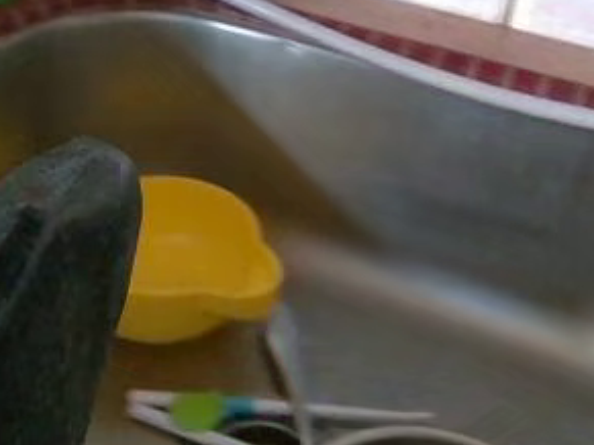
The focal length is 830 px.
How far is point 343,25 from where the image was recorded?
45.8cm

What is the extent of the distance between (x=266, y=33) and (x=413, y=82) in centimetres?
9.0

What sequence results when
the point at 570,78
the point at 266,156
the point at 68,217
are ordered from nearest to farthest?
the point at 68,217, the point at 570,78, the point at 266,156

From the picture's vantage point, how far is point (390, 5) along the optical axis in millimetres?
498

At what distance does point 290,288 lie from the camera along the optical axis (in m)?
0.489

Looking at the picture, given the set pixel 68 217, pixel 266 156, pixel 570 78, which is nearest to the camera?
pixel 68 217

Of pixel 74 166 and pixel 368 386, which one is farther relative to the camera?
pixel 368 386

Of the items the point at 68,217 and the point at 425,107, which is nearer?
the point at 68,217

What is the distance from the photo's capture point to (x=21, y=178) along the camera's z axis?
0.085 m

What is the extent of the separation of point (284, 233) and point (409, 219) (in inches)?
3.04

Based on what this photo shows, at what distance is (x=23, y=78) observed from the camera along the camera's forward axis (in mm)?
436

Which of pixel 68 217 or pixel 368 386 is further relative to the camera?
pixel 368 386

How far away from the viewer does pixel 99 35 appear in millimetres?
460

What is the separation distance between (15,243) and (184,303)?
351 mm

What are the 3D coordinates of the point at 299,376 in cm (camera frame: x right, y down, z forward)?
(0.2, 8.0, 44.5)

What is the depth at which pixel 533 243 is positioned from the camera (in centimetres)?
44.9

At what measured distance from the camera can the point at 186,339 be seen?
456 millimetres

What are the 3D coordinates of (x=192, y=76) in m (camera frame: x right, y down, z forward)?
(-0.061, -0.086, 0.481)

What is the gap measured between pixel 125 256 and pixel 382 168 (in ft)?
1.248

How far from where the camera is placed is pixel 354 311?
485 millimetres

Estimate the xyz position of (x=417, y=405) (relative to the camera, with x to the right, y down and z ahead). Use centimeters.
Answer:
(6.2, 9.3, 43.2)

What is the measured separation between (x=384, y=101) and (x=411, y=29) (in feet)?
0.186

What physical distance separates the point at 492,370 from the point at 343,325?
0.086 metres
